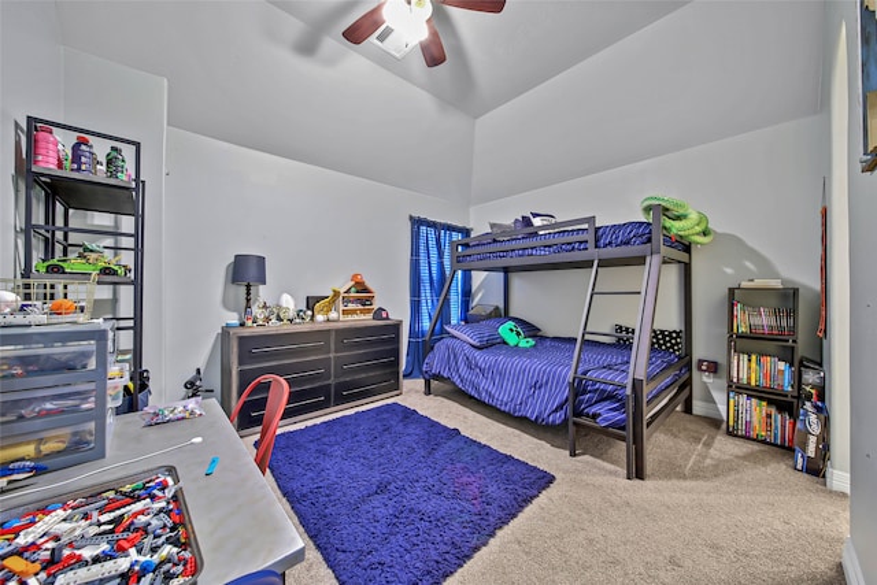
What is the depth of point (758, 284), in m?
2.463
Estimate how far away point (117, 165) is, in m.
1.747
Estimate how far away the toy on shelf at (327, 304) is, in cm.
325.4
